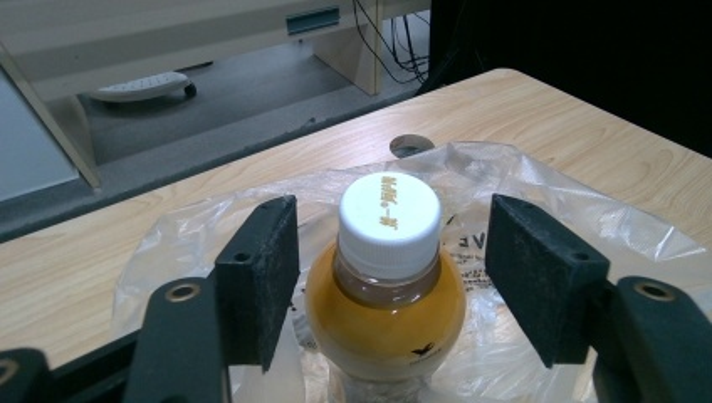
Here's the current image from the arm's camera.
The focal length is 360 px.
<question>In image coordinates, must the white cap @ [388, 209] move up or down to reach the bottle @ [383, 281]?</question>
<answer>Down</answer>
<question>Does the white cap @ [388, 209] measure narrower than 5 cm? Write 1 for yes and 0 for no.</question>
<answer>1</answer>
